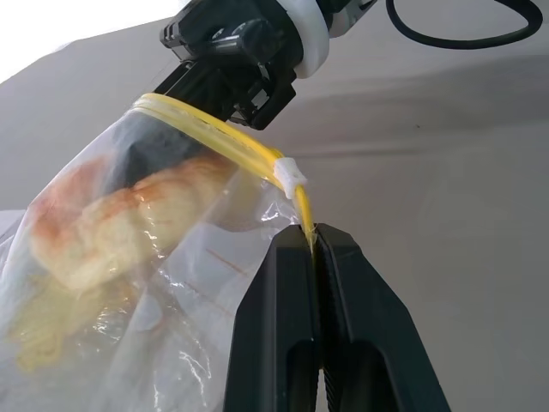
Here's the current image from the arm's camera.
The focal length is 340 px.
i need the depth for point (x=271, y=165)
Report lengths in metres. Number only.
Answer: 0.104
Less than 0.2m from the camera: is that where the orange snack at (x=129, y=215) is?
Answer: Yes.
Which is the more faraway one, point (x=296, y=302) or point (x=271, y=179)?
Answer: point (x=271, y=179)
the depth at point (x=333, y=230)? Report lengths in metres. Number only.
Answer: 0.087
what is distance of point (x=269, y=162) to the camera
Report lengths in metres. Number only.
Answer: 0.105
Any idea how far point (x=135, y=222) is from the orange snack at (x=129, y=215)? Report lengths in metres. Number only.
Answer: 0.004
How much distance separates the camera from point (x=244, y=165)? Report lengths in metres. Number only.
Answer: 0.115
